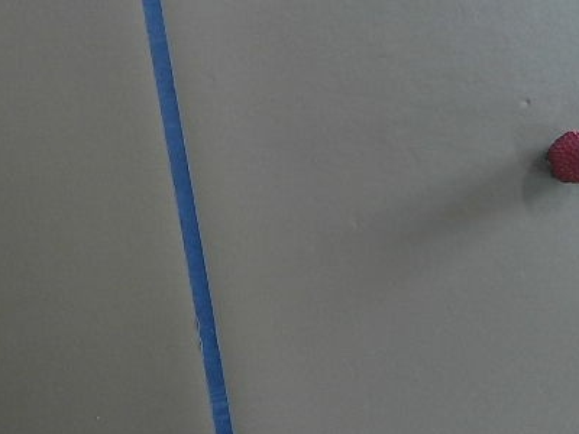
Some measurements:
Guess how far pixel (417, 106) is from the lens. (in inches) About 15.1 inches
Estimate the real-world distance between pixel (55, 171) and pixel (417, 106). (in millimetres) About 204 millimetres
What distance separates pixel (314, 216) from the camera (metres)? About 0.381 metres
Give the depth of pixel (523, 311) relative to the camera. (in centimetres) About 40.6 centimetres
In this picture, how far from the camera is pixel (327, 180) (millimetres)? About 380 millimetres
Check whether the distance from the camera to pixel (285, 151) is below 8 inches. No
